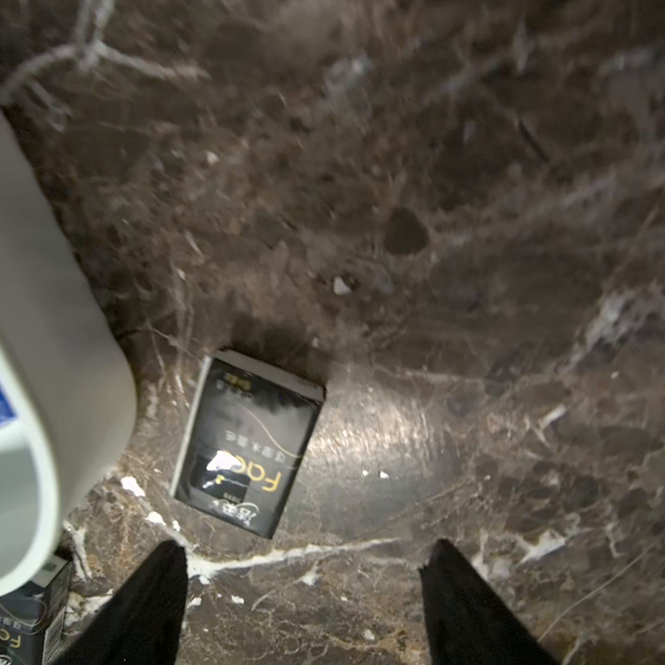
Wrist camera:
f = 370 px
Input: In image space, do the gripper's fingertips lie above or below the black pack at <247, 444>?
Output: In the picture, the gripper's fingertips are below the black pack at <247, 444>.
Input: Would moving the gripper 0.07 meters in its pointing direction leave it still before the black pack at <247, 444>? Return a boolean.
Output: false
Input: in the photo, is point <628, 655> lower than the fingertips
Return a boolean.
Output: True.
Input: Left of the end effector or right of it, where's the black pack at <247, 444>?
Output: The side of the gripper that the black pack at <247, 444> is on is the left.
